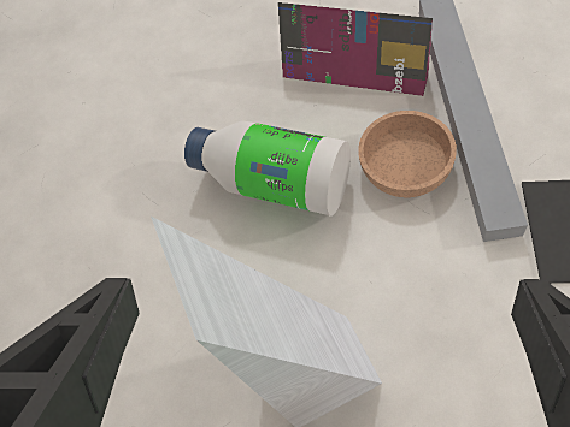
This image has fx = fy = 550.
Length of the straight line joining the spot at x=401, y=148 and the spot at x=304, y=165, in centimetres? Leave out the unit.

9

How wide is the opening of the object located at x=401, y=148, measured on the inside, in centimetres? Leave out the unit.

6

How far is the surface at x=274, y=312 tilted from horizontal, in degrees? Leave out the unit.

73

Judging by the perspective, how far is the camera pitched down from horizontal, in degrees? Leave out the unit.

59

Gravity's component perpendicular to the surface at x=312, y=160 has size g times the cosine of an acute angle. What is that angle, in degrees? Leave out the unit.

12

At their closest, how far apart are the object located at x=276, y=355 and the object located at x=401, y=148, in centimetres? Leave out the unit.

9

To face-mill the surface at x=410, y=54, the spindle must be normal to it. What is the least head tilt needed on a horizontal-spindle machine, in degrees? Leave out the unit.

21

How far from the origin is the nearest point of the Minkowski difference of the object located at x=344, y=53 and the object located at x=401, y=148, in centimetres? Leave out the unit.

3

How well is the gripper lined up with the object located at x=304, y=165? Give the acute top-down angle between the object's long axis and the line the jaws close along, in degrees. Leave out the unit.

18

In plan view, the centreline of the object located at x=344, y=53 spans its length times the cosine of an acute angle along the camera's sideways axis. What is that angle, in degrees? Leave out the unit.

17

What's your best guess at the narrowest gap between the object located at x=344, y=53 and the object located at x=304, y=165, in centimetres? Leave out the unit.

8

